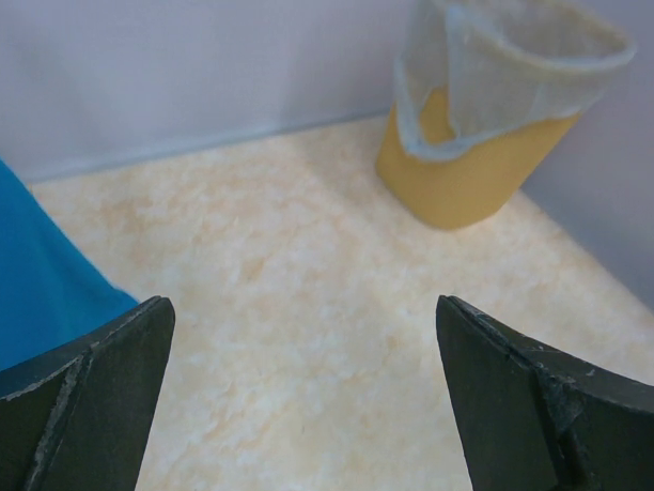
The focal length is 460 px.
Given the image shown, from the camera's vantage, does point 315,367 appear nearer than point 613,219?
Yes

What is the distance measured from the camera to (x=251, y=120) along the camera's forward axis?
81.9 cm

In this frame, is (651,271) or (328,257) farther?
(651,271)

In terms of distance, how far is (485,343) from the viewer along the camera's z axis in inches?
4.40

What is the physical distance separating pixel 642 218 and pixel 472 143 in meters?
0.382

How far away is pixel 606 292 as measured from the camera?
74.8 cm

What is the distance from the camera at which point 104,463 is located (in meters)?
0.097

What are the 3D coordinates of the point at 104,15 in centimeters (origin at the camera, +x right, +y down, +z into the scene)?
(-28.3, -29.2, 56.8)

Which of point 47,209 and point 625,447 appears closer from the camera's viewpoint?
point 625,447

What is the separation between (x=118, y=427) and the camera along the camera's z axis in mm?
104

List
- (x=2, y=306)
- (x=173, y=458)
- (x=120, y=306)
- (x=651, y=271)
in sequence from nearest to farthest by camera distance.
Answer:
(x=2, y=306) < (x=120, y=306) < (x=173, y=458) < (x=651, y=271)

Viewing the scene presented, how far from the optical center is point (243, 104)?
2.581 feet

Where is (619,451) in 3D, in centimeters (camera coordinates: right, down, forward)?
(4.0, 2.8, 6.5)

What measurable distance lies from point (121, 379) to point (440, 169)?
621 millimetres

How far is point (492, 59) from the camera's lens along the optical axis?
534mm

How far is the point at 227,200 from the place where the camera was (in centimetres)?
69.7

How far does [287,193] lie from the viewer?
0.738 m

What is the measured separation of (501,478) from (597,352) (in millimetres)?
665

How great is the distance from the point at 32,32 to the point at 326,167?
458 mm

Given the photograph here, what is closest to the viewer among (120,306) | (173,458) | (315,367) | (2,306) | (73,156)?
(2,306)

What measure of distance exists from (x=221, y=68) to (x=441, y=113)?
34.6cm

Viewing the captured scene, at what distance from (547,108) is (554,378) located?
1.873 ft

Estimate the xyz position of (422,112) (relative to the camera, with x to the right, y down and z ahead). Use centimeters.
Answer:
(13.1, -18.3, 64.4)
